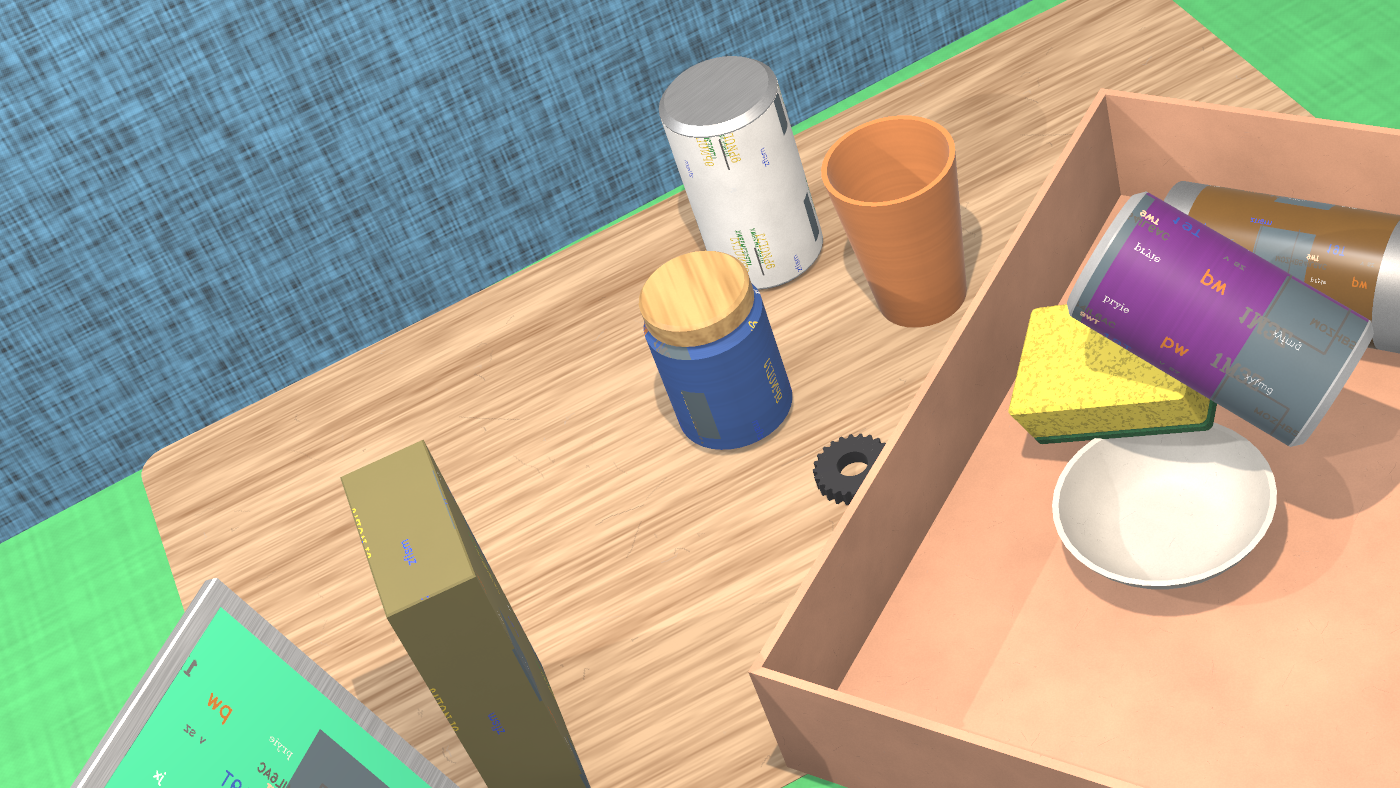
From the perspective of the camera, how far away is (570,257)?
1250mm

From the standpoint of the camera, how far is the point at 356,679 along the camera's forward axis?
1.064 meters

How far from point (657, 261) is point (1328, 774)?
0.510 metres

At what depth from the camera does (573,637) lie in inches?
41.19

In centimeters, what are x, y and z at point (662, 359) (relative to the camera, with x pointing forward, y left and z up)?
(106.4, 1.9, 1.8)

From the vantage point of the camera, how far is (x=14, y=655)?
1141 millimetres

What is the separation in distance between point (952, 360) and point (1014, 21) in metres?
0.363

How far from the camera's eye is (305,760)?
0.873 meters

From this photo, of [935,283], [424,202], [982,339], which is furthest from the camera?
[424,202]

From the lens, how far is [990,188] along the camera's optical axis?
47.05 inches

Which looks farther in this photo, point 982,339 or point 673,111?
point 673,111

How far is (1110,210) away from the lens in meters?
1.150

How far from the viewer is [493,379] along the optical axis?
3.914ft

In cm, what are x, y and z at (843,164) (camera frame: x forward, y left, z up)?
(110.6, -7.6, 12.2)

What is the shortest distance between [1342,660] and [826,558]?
23.1cm

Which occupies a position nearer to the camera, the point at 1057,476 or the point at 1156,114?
the point at 1057,476

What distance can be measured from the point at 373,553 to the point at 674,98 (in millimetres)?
357
